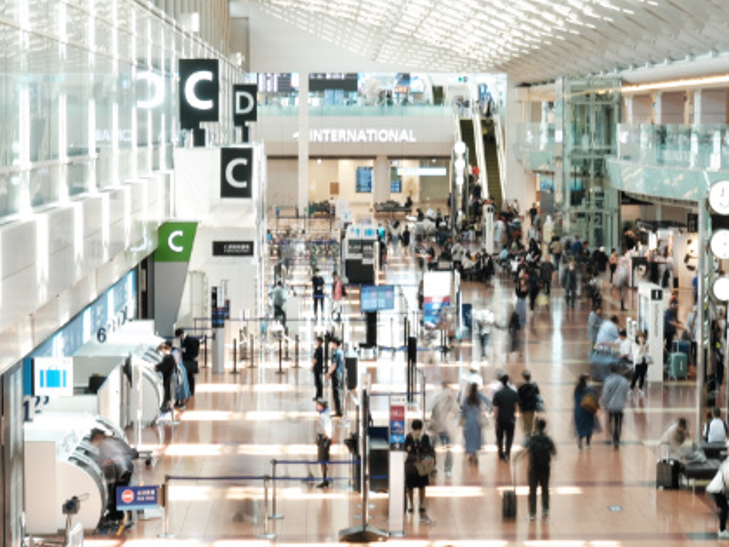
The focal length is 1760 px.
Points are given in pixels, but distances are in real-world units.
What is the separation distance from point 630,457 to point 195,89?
1639cm

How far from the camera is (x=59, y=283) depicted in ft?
63.7

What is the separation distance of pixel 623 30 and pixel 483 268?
8666 mm

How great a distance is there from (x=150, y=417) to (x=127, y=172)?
413 centimetres

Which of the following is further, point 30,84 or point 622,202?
point 622,202

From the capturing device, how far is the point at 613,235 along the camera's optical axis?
62289mm

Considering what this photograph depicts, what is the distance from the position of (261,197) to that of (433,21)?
2480cm

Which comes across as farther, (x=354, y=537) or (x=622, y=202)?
(x=622, y=202)

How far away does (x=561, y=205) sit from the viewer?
2622 inches

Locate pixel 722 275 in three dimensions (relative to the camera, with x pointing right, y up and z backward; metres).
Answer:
(5.77, -0.02, -28.16)

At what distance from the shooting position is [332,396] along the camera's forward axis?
31172 millimetres

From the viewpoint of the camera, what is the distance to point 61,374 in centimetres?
2101

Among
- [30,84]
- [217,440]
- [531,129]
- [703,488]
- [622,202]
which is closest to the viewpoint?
[30,84]

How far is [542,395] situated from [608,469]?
24.4 ft

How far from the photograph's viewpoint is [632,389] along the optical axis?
32417 millimetres

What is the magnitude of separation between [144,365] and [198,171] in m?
11.1

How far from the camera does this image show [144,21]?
34.3 metres

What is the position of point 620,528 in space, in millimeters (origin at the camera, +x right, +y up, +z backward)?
(3038, -3023, -20630)

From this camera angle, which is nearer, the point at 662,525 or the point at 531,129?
the point at 662,525

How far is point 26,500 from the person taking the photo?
20.0 metres

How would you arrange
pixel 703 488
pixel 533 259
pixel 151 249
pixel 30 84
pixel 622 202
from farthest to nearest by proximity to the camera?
pixel 622 202, pixel 533 259, pixel 151 249, pixel 703 488, pixel 30 84

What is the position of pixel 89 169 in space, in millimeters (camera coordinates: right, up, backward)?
(-3692, 1389, -23952)

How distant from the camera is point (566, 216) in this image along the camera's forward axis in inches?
2586
